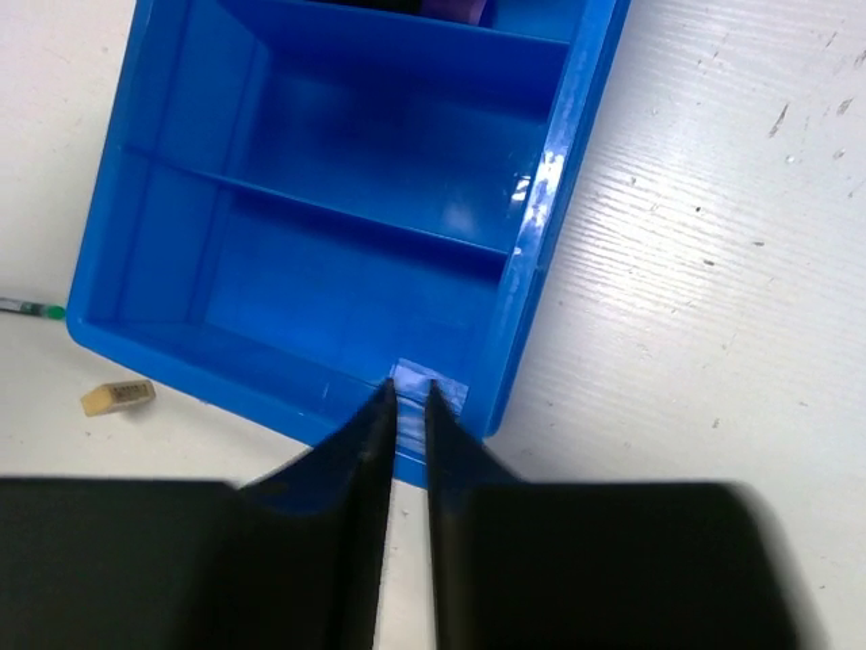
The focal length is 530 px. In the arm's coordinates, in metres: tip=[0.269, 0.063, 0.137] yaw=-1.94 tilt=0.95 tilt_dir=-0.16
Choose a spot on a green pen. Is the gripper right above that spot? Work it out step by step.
Green pen: at (56, 312)
Where the gripper would land: (490, 373)
Offset right in the picture ≈ -0.292 m
Offset up in the picture ≈ 0.034 m
Picture right, in the arm's axes = (cos(yaw), sin(yaw)) = (cos(-1.94), sin(-1.94)) = (-0.361, -0.933)
Picture up, in the arm's axes = (-sin(yaw), cos(yaw)) = (0.933, -0.361)
Move = offset right × picture right + offset up × picture up = -0.292 × (-0.361, -0.933) + 0.034 × (0.933, -0.361) = (0.137, 0.260) m
Target = tip + move = (0.269, 0.063) + (0.137, 0.260) = (0.406, 0.323) m
Length of the move = √(0.137² + 0.260²) = 0.294 m
Lined up (within 0.02 m)? 0.294 ≥ 0.02, so no
